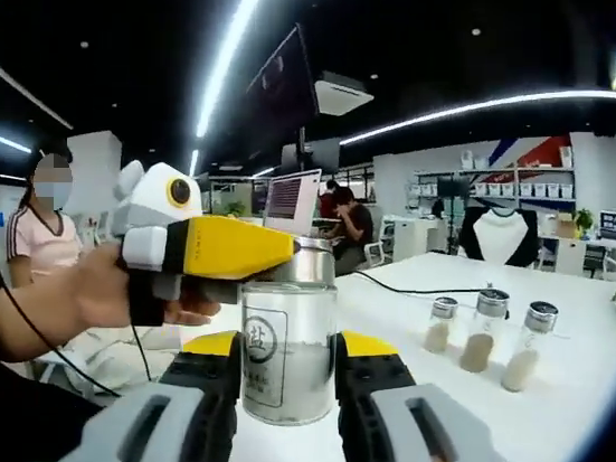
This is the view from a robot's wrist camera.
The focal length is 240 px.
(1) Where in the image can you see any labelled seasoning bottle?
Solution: column 290, row 351
